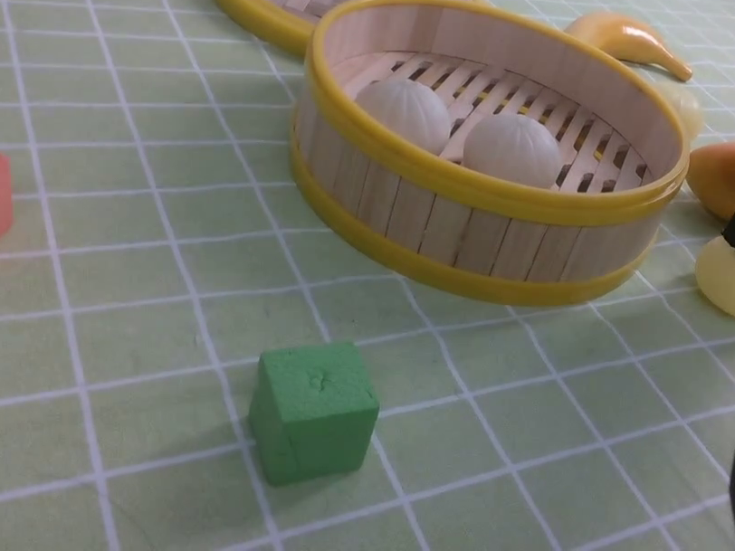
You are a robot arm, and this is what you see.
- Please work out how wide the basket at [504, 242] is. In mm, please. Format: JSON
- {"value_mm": 192}
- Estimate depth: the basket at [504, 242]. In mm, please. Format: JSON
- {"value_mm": 379}
